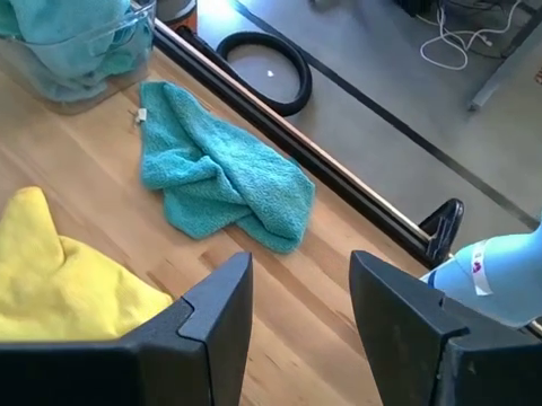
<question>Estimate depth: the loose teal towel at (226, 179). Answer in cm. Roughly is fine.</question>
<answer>39 cm.</answer>
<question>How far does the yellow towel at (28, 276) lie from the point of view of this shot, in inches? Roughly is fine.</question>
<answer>12 in.</answer>
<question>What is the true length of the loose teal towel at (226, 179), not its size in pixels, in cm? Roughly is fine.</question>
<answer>24 cm.</answer>
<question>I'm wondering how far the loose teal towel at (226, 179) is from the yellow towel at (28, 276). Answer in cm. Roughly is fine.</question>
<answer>20 cm.</answer>
